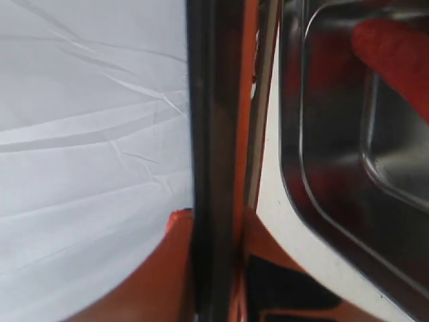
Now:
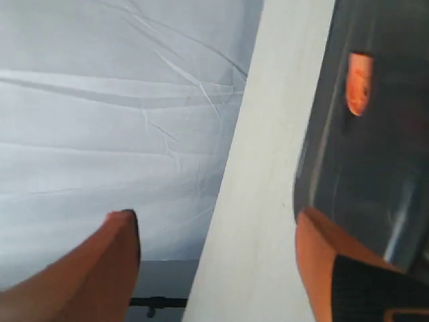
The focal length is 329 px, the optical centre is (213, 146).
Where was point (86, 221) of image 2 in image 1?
[87, 275]
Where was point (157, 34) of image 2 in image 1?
[99, 57]
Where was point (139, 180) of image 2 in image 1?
[130, 216]
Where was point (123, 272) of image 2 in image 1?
on the gripper
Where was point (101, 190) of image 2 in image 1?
[93, 238]
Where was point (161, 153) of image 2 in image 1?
[145, 181]
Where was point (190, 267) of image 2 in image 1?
hidden
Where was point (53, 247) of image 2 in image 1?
[61, 313]
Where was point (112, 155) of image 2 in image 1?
[93, 198]
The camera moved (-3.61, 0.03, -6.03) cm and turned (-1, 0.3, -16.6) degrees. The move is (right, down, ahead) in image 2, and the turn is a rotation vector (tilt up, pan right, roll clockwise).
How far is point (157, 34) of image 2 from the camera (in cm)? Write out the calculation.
Same point in image 1: (99, 57)
Lens distortion: small
With the camera's turn undone = (99, 57) rotated by (1, -0.3, 16.6) degrees = (128, 21)
Shift in x = 128 - 157 = -29 px
Pixels from centre = 128 - 213 = -85 px
Depth = (focal length * move right - pixels from centre * move ahead) / shift = (329 * (-3.61) - (-85) * (-6.03)) / (-29) = (-1187.69 - 512.55) / (-29) = -1700.24 / (-29) = 58.6 cm
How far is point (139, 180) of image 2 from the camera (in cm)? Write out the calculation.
Same point in image 1: (130, 216)
Lens distortion: small
With the camera's turn undone = (130, 216) rotated by (1, -0.3, 16.6) degrees = (113, 183)
Shift in x = 113 - 139 = -26 px
Pixels from centre = 113 - 213 = -100 px
Depth = (focal length * move right - pixels from centre * move ahead) / shift = (329 * (-3.61) - (-100) * (-6.03)) / (-26) = (-1187.69 - 603) / (-26) = -1790.69 / (-26) = 68.9 cm
